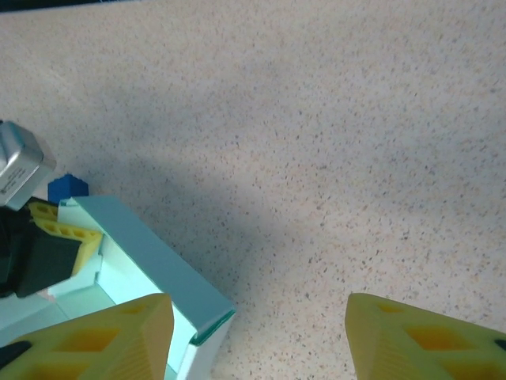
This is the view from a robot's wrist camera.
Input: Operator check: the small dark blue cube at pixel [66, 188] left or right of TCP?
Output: I'd say left.
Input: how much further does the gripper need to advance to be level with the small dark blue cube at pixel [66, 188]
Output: That'd be 26 centimetres.
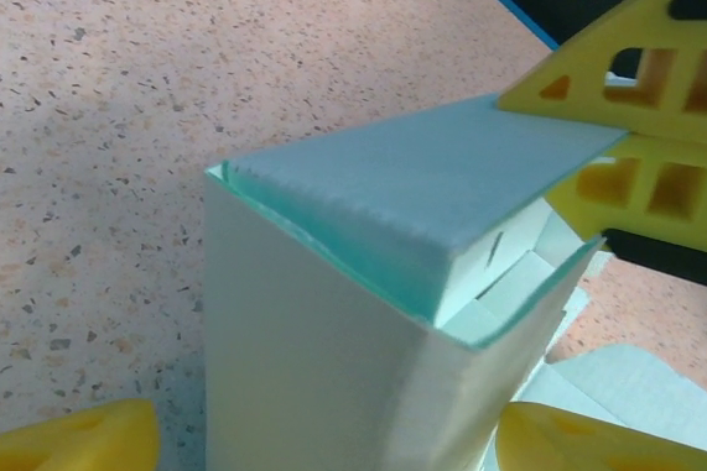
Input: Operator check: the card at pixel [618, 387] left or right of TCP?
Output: I'd say right.
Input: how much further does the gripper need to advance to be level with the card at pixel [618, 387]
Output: That'd be 11 centimetres.
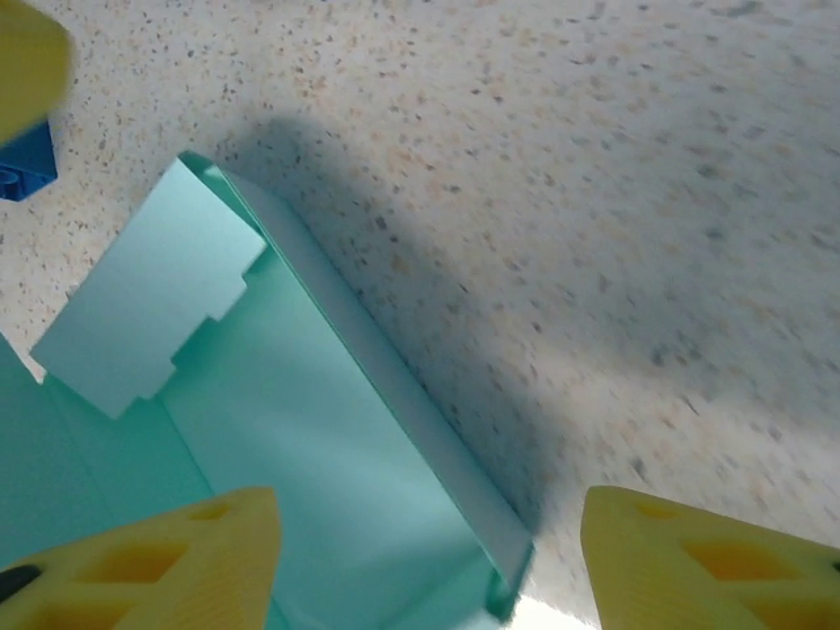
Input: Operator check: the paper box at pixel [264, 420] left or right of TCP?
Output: I'd say left.
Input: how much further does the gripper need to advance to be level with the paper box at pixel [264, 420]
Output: That'd be 9 centimetres.
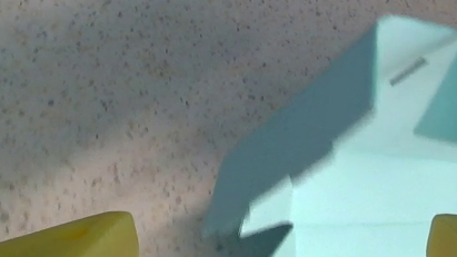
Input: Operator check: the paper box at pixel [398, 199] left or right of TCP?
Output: I'd say right.
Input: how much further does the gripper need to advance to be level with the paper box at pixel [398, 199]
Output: That'd be 14 centimetres.
